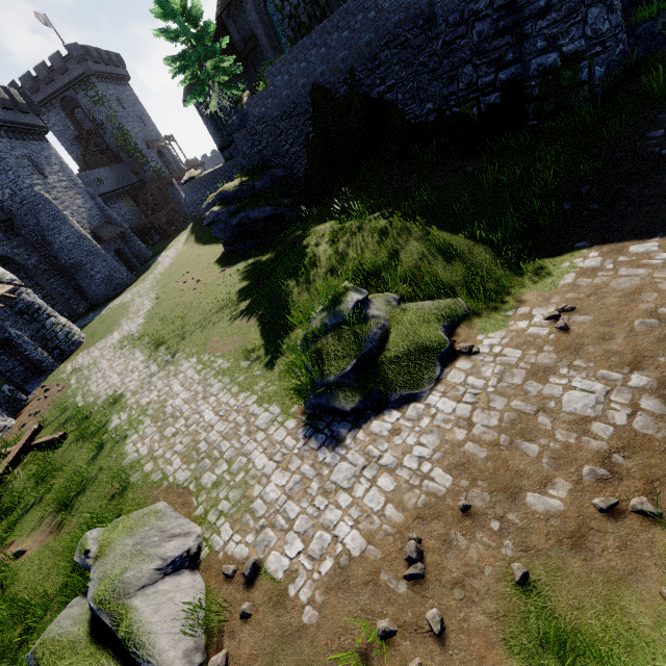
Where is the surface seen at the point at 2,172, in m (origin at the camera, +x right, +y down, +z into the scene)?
(-24.56, -11.95, 24.75)

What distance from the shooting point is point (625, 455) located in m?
4.34

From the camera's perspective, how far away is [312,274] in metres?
12.5

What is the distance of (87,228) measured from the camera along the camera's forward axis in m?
30.4

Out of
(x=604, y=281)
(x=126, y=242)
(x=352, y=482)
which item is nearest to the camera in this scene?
(x=352, y=482)

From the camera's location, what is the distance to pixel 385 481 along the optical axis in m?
5.48

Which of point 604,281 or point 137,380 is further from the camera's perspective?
point 137,380

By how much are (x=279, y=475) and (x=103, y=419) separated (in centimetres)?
840

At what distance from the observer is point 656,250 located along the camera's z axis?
632 centimetres

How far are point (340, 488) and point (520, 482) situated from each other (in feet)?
9.09

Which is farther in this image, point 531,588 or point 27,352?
point 27,352

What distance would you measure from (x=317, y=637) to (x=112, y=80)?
2603 inches

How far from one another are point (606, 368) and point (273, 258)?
14891 mm

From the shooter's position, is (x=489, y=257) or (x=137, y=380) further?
(x=137, y=380)

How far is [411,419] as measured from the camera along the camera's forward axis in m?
6.21

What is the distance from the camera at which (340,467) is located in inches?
238

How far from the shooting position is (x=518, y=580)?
381 centimetres

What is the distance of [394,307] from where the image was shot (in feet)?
27.9

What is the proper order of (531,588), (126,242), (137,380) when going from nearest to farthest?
(531,588) → (137,380) → (126,242)

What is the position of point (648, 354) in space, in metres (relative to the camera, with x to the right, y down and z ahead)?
(4.78, 0.32, 5.04)

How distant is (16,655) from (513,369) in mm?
9988

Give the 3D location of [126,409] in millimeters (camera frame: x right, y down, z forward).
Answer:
(-7017, 2598, 11312)

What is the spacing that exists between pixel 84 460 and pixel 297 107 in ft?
62.1
